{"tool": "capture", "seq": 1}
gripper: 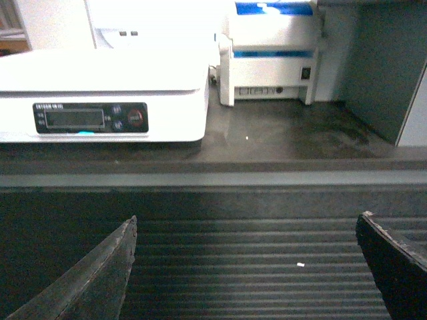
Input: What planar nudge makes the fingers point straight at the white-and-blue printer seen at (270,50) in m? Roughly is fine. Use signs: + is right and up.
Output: 0.07, 0.01
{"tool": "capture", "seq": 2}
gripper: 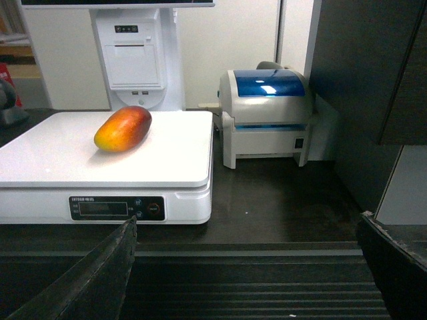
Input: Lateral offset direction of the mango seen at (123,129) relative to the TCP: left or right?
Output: left
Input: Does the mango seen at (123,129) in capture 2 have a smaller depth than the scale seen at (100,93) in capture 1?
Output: No.
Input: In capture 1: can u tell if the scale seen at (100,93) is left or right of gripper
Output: left
